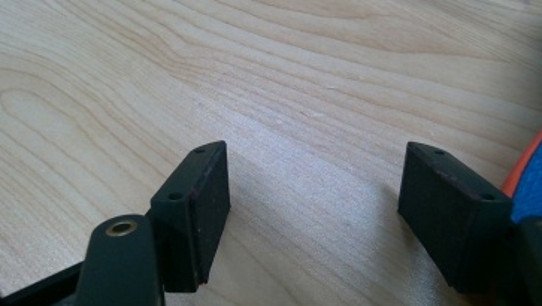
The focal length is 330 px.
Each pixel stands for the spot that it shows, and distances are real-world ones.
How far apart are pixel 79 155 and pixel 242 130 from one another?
5.9 cm

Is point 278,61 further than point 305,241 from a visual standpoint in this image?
Yes

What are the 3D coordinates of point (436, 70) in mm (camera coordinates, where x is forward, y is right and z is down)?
(133, 70, -35)

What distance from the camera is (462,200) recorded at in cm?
6.7

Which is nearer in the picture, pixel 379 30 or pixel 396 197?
pixel 396 197

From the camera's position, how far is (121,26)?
0.504ft

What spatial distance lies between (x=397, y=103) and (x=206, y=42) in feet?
0.284

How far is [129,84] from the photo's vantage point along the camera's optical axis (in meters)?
0.136

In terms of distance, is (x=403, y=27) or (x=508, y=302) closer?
(x=508, y=302)

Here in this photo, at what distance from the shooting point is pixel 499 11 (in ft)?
0.491

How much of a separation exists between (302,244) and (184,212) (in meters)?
0.048

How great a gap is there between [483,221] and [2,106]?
166 millimetres

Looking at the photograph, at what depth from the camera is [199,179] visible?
7.2cm

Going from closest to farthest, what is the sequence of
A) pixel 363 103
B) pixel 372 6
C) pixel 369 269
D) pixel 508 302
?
pixel 508 302
pixel 369 269
pixel 363 103
pixel 372 6

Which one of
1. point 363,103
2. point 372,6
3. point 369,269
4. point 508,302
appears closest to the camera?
point 508,302

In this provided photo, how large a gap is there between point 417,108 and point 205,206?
3.68 inches

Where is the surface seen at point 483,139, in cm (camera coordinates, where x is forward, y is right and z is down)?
(11.6, 7.9, -0.5)

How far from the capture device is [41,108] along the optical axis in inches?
5.16

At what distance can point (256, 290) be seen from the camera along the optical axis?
9.5 centimetres

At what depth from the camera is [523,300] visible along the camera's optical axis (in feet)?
0.198

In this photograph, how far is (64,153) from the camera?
0.395 feet

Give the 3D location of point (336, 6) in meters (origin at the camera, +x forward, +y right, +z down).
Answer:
(0.155, 0.032, -0.071)

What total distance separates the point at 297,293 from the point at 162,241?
47 millimetres
